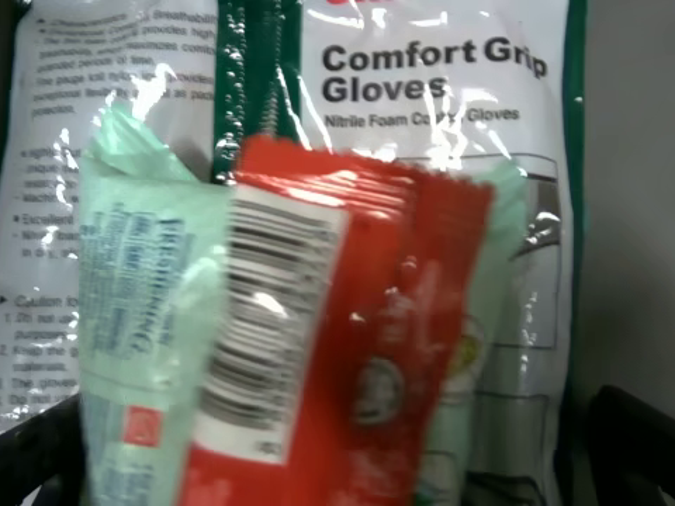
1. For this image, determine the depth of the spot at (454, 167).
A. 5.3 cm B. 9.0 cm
B
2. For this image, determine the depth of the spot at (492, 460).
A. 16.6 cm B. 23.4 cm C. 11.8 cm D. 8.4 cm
D
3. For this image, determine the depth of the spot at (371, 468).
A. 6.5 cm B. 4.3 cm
A
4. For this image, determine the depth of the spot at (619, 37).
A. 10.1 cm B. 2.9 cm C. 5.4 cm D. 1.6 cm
A
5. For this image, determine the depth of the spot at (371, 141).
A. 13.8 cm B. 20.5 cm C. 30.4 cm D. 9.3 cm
D
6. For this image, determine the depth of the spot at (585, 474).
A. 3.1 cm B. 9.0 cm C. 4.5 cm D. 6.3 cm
B
